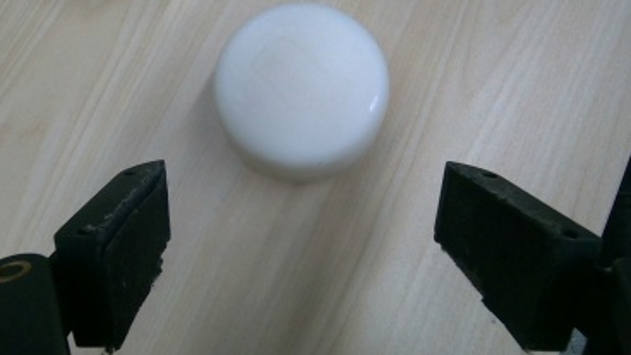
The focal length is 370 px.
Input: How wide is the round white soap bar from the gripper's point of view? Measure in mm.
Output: Just about 64 millimeters.
